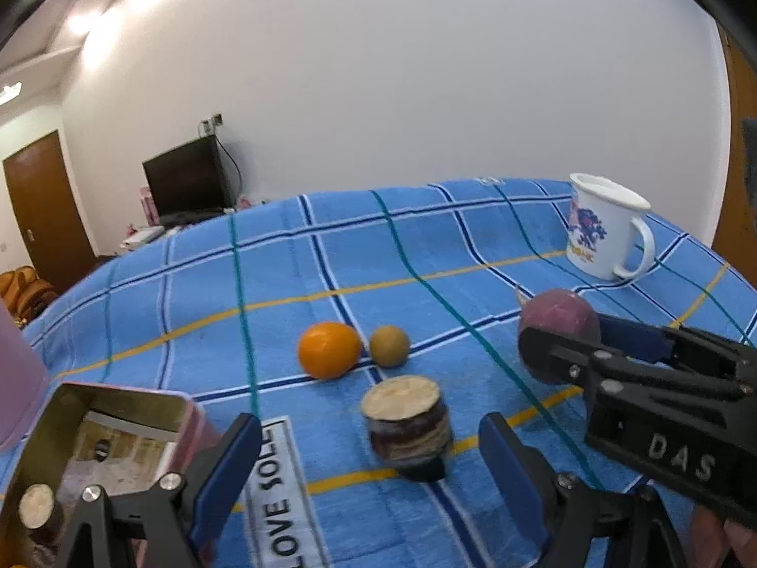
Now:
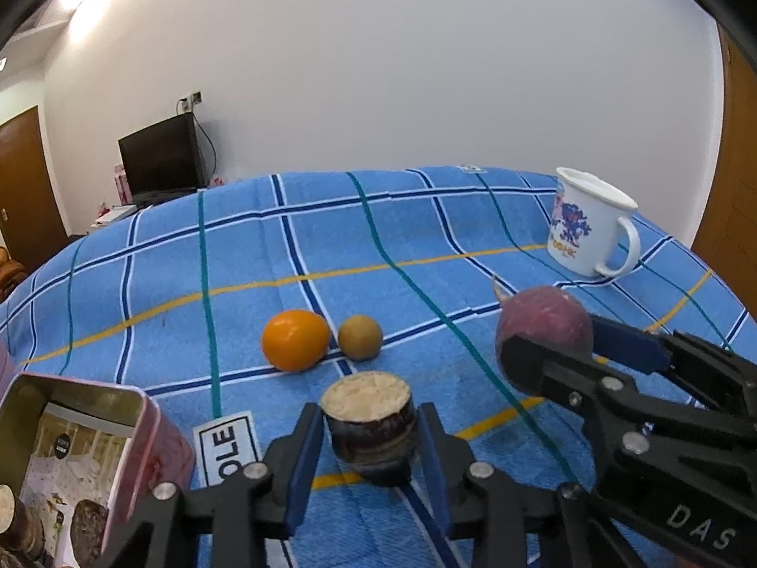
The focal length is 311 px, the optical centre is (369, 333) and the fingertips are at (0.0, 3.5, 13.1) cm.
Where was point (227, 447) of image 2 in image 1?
[265, 448]
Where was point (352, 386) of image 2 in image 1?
[388, 388]
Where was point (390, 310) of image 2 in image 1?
[417, 320]
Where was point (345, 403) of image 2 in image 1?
[381, 403]
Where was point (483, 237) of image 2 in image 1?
[503, 247]
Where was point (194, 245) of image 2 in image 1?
[228, 264]
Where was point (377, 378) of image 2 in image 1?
[411, 380]
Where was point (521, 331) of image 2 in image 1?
[533, 324]
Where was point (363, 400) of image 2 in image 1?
[397, 401]
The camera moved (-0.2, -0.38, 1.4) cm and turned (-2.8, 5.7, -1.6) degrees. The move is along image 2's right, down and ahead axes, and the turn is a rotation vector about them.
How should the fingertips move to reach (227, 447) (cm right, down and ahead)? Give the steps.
Match in image 1: (265, 448)
Lens distortion: too large to triangulate
Depth ≈ 13.9 cm
Right of the camera ≈ -7.3 cm
Down from the camera ≈ 5.8 cm
From the fingertips = (right, down, depth) − fingertips = (-7.3, 5.8, 13.9) − (0.0, 3.5, 13.1) = (-7.3, 2.3, 0.8) cm
Between the fingers? no
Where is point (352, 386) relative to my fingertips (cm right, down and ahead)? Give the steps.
Match in image 1: (388, 388)
Lens distortion: small
With the camera's turn undone = (388, 388) rotated by (2.8, -5.7, 1.6) degrees = (356, 372)
Shift in y = 372 − 386 = -14 px
Pixels from centre = 372 − 333 = 39 px
Depth = (focal length × move down − pixels from centre × move ahead) ÷ shift = (311 × (-0.38) − 39 × 1.4) ÷ (-14) = (-118.18 − 54.6) ÷ (-14) = -172.78 ÷ (-14) = 12.3 cm
Right of the camera = (x − centre x) × depth ÷ focal length = (352 − 369) × 12.3 ÷ 311 = -0.7 cm
Down from the camera = (y − centre y) × depth ÷ focal length = (386 − 333) × 12.3 ÷ 311 = 2.1 cm
From the fingertips = (right, down, depth) − fingertips = (-0.7, 2.1, 12.3) − (0.0, 3.5, 13.1) = (-0.7, -1.4, -0.8) cm
Between the fingers? maybe
